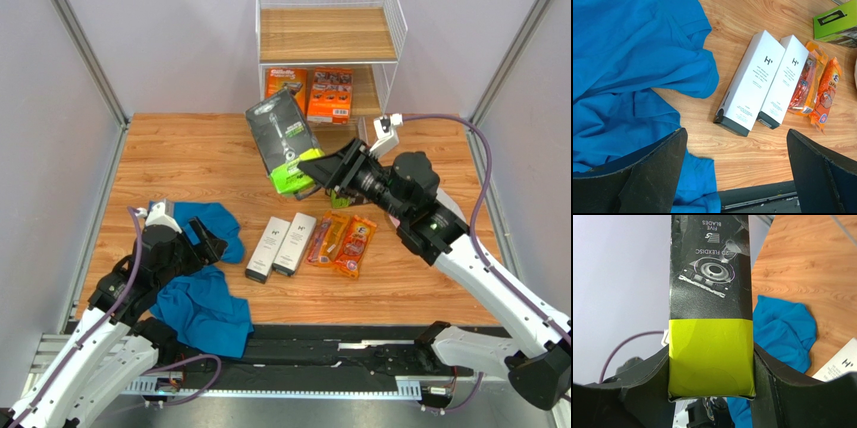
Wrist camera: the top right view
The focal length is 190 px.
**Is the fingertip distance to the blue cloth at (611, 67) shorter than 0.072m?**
no

